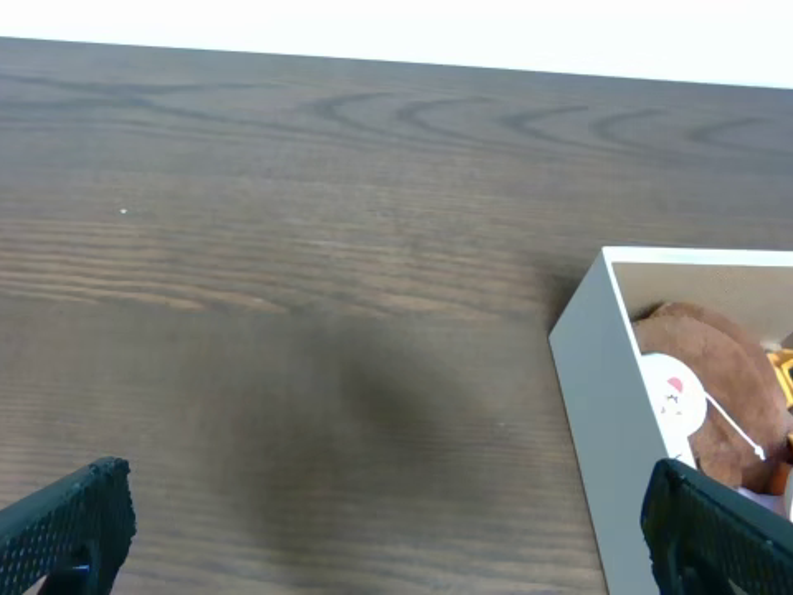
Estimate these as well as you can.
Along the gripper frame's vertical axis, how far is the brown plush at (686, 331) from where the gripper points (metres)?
0.078 m down.
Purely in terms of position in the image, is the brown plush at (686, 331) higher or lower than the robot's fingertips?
Higher.
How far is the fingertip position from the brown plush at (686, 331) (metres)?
About 0.272 m.
